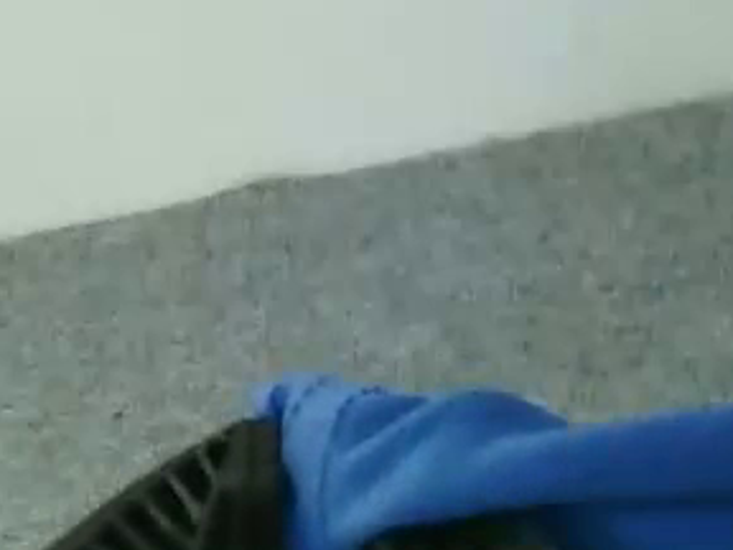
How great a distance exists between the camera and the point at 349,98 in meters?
0.53

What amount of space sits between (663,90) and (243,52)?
0.642 ft

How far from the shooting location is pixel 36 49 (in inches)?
20.00

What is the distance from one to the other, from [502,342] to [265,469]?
0.34 meters

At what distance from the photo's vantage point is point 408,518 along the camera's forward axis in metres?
0.11

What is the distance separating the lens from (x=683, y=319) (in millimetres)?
442

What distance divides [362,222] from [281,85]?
0.242ft

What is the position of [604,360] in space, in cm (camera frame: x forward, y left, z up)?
(43.6, -9.0, -3.2)

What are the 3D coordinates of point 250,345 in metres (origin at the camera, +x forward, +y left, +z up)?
(0.482, 0.049, -0.029)

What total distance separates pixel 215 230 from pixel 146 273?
38 mm

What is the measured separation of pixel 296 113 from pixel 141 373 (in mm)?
142

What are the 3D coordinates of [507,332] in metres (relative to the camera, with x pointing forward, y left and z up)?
(0.456, -0.056, -0.023)

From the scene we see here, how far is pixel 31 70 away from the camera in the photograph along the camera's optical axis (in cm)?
51.5

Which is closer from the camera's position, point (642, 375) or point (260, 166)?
point (642, 375)

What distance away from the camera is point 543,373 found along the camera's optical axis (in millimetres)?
438

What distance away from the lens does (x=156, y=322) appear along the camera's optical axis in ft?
1.66

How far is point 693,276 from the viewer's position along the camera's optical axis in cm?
45.6

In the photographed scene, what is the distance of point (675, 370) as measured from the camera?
1.395ft

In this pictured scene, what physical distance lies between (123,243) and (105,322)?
0.168ft
